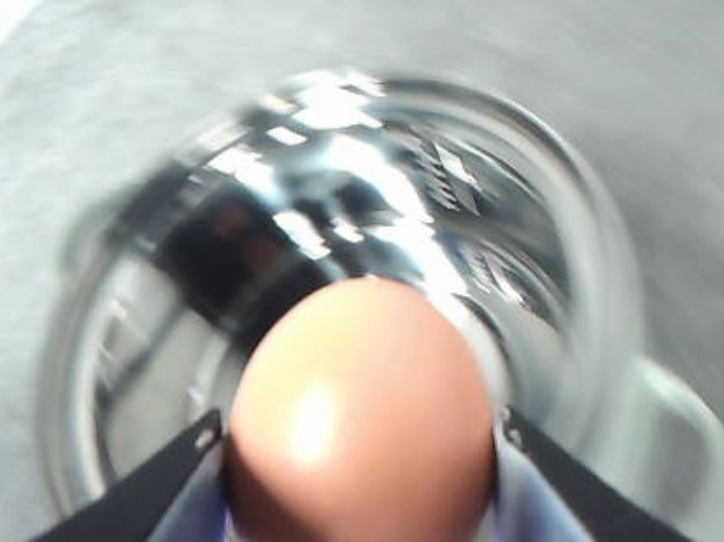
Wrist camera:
pixel (700, 513) depth value - 34.6 cm
viewer distance to the reddish-brown egg @ (356, 404) - 11.0 cm
pixel (554, 21) compared to pixel (414, 225), nearer - pixel (414, 225)
farthest of pixel (111, 28) and pixel (554, 263) - pixel (111, 28)
